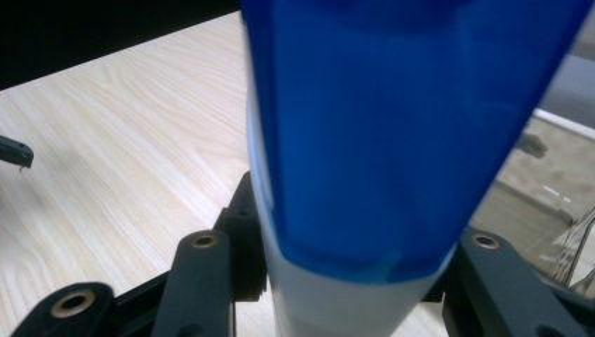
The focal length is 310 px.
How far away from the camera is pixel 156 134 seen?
35.5 cm

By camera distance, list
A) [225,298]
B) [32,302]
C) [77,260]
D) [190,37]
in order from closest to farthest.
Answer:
[225,298] < [32,302] < [77,260] < [190,37]

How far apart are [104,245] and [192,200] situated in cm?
8.0

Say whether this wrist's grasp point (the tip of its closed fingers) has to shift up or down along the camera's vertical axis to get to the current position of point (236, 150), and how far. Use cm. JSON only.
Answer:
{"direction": "up", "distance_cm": 2.6}

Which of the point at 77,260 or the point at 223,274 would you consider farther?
the point at 77,260

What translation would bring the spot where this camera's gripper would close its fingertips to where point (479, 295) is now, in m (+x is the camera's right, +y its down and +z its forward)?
(0.027, 0.018, -0.053)

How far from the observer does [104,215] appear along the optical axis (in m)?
0.277

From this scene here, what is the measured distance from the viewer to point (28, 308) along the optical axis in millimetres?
222

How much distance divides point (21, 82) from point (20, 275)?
1.208ft

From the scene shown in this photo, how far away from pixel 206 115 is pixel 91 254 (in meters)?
0.196

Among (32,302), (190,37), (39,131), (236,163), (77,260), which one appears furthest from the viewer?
(190,37)

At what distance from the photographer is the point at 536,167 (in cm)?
30.9

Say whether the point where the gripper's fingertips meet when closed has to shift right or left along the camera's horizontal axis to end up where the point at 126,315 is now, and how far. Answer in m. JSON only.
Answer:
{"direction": "left", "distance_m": 0.043}

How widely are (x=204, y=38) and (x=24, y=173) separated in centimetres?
33.4

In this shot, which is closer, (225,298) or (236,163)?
(225,298)

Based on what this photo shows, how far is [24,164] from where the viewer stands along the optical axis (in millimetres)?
270

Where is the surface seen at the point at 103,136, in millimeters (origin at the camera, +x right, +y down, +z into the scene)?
(-224, -36, 350)

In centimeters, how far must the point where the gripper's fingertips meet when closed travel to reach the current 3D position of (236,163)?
22.3

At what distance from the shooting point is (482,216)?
0.276m

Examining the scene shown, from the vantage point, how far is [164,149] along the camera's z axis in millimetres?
337

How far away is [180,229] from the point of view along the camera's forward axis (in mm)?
268

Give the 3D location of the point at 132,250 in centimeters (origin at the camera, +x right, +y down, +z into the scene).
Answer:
(-13.8, 6.9, 25.4)

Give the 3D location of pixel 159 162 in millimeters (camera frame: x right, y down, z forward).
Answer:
(-146, -6, 323)

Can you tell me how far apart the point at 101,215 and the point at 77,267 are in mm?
50

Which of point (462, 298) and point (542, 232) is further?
point (542, 232)

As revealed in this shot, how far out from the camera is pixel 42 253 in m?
0.251

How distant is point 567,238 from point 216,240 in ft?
1.039
